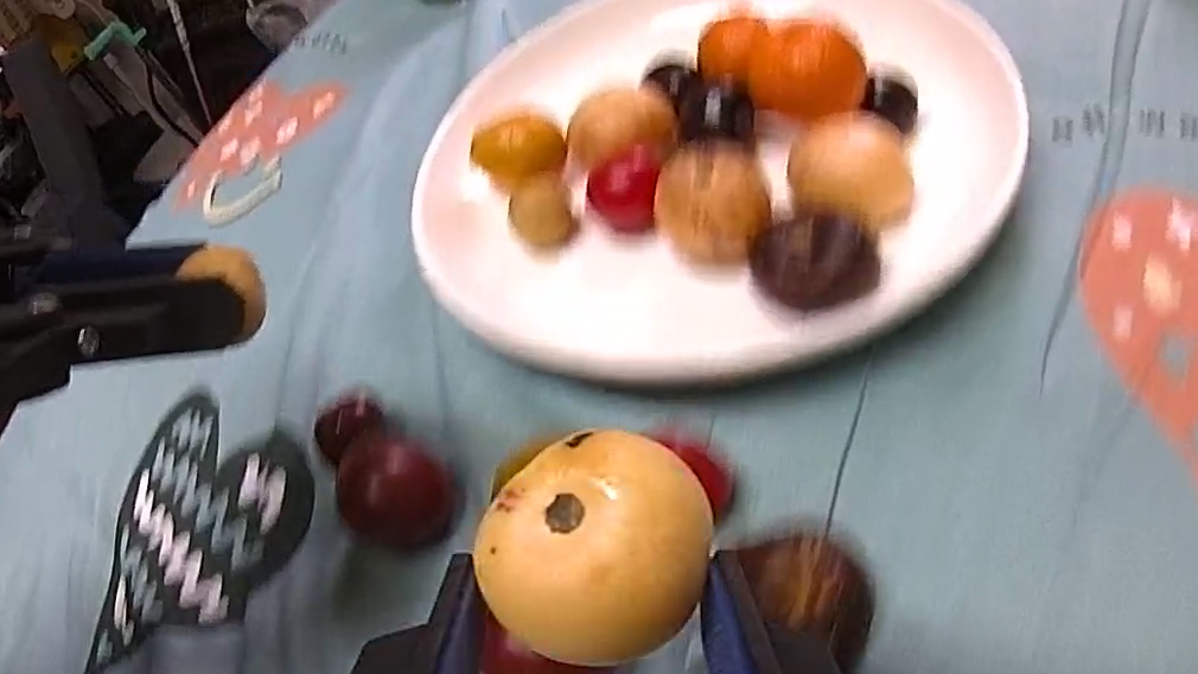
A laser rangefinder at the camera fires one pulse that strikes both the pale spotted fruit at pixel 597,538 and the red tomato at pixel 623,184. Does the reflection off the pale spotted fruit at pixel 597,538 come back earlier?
yes
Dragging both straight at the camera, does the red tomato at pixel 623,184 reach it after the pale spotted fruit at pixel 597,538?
yes
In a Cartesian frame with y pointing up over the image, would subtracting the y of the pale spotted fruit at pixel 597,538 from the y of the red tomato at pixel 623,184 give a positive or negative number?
positive
